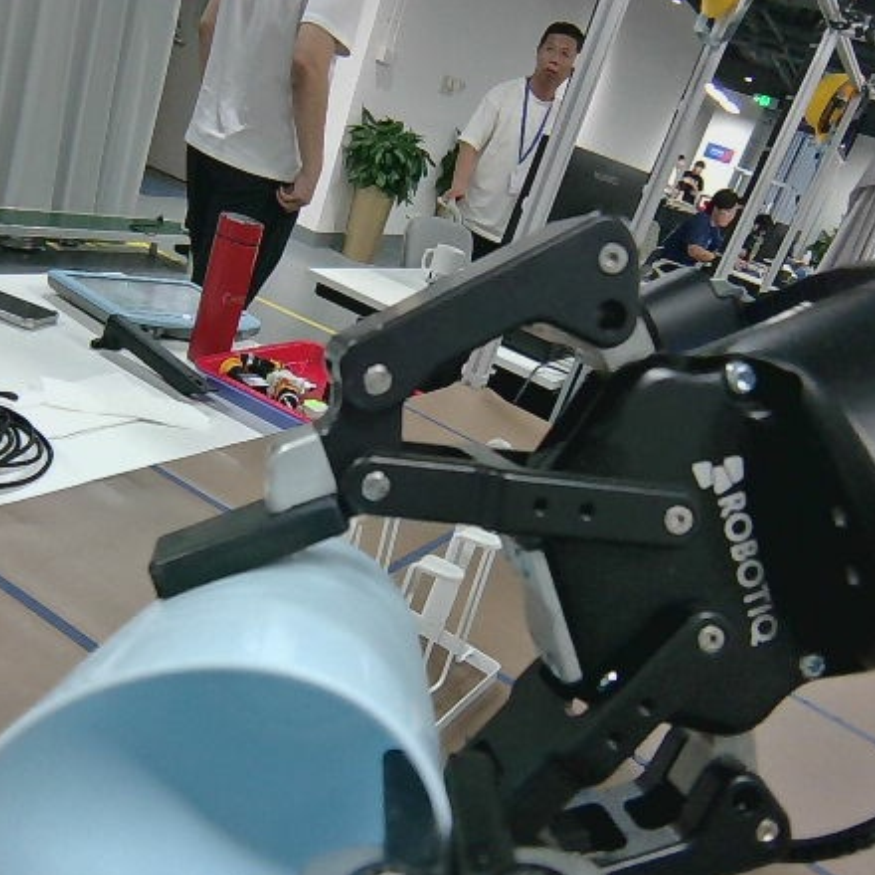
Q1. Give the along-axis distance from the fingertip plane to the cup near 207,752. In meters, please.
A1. 0.033 meters

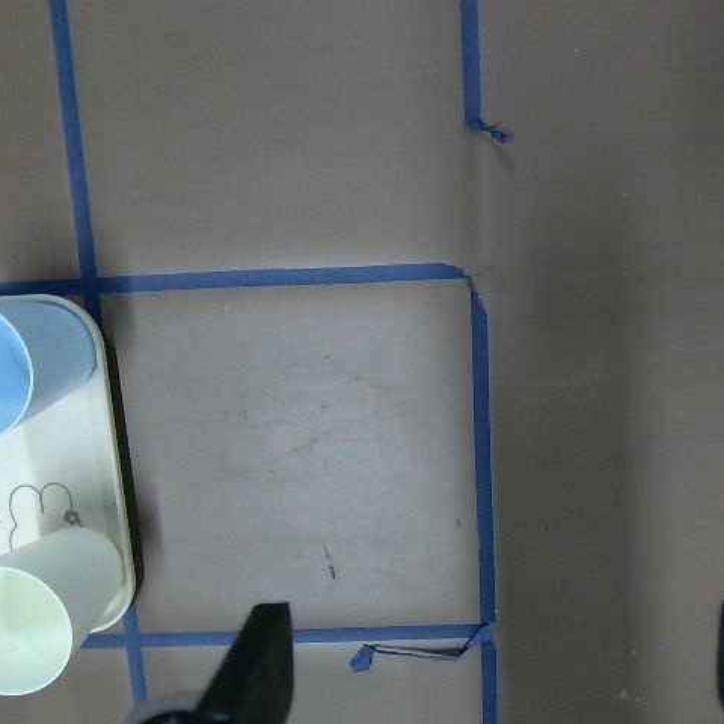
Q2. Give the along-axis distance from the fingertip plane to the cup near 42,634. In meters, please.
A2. 0.253 meters

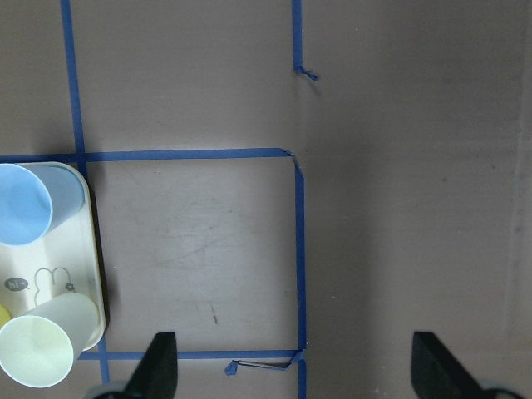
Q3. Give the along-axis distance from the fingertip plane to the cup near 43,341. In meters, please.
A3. 0.257 meters

